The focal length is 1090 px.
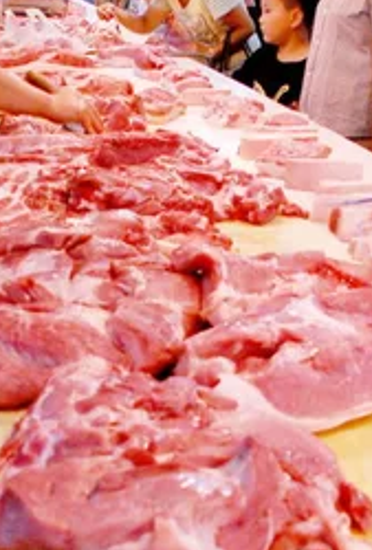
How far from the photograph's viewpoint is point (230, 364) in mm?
1937

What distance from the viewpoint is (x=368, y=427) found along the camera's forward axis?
1.84m

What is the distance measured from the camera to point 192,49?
24.7 feet

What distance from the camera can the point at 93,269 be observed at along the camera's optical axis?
2.37m

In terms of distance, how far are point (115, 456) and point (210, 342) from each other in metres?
0.54

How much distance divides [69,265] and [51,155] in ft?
3.88

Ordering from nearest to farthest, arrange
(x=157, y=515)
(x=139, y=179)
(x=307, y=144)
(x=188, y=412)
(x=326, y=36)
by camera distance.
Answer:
(x=157, y=515) → (x=188, y=412) → (x=139, y=179) → (x=307, y=144) → (x=326, y=36)

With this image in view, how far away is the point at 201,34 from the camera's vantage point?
23.8 feet

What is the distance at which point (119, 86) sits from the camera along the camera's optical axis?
4720 mm

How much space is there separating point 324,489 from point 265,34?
484 centimetres

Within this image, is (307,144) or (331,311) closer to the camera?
(331,311)

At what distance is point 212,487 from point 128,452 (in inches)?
6.1

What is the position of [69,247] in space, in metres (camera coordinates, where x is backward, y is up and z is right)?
(-2.51, 0.06, -0.27)

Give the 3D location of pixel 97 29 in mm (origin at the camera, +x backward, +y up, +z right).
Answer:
(-7347, 1615, -581)

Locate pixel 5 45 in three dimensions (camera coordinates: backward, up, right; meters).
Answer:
(-5.79, 1.19, -0.94)

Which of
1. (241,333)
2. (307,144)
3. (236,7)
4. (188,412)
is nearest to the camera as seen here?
(188,412)

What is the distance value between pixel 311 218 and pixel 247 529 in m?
1.86

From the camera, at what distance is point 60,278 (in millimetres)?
2294

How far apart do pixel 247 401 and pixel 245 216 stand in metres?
1.37

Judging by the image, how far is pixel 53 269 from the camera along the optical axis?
235 centimetres

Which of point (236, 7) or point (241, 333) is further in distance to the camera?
point (236, 7)

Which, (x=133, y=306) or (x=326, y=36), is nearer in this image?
(x=133, y=306)

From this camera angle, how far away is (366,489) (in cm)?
163
